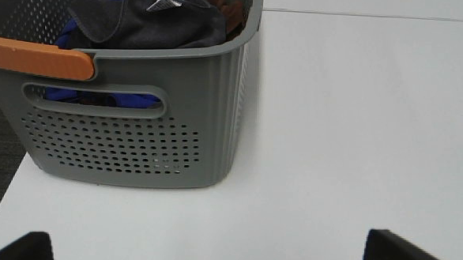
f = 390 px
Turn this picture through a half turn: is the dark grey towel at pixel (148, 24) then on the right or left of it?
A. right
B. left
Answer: A
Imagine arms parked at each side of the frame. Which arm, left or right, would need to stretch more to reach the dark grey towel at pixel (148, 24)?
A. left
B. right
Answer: B
